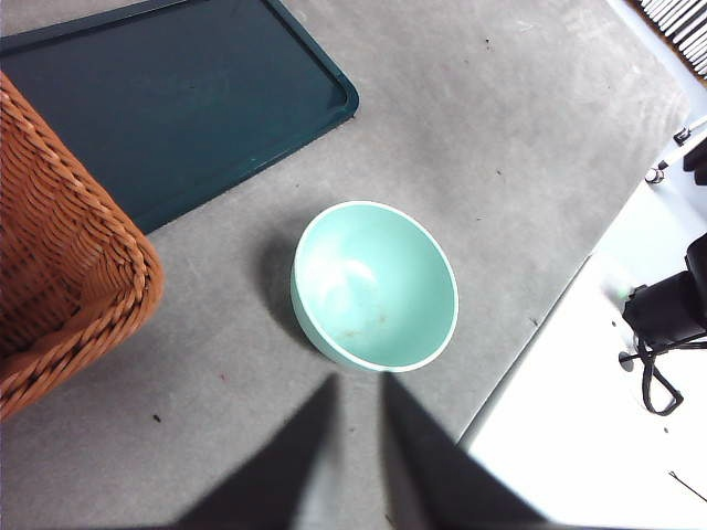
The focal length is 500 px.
Operator: For my depth test, please say which of the point at [280, 252] and the point at [604, 39] is the farther object. Reply in plain English.
Robot: The point at [604, 39] is the farther one.
Operator: Tell me how far into the scene the point at [313, 187] sits, measured from the camera. I need it in millimeters. Roughly is fine. Reply in plain English.
Robot: The point at [313, 187] sits about 407 mm away.
Operator: Quick one: depth of the point at [151, 391], in millimeters? Roughly is fine. Reply in plain English.
Robot: About 293 mm.
Operator: please estimate depth for the point at [597, 257]
I need it in millimeters. Roughly is fine. Reply in plain English.
Robot: Depth: 534 mm.
